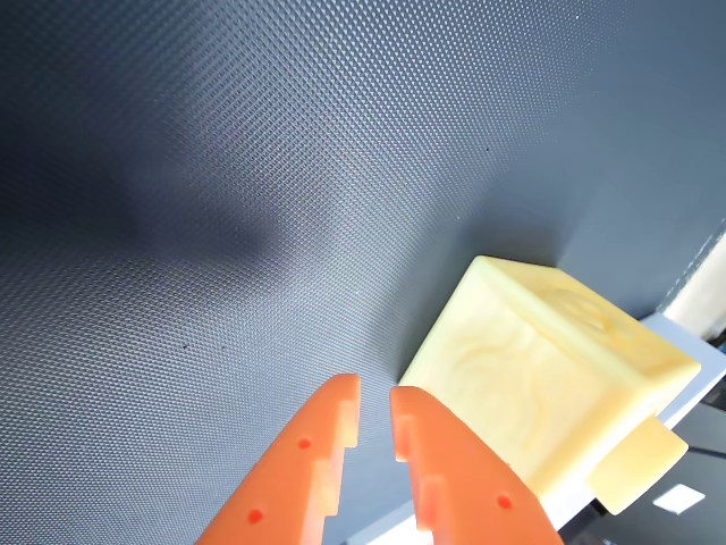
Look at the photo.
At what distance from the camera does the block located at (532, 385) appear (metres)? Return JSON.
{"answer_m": 0.170}

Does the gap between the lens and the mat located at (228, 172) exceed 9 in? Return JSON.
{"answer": false}

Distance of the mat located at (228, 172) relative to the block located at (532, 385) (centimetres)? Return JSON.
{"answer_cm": 14.7}

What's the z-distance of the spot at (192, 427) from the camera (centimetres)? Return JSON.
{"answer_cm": 17.4}

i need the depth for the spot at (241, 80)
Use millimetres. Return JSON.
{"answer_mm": 107}

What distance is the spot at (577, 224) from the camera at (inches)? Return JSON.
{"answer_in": 9.3}

